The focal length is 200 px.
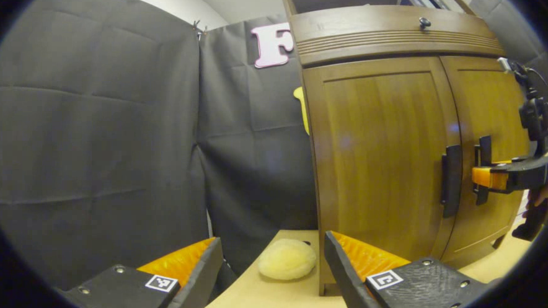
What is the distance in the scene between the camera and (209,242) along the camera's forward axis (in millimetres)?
134

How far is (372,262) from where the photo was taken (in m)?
0.09

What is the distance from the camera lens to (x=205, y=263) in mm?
104

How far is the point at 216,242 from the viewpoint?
0.14 metres

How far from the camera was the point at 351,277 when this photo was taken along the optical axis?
0.08 meters

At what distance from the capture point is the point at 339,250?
0.12 metres

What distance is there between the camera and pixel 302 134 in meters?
0.77

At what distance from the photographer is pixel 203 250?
0.399ft
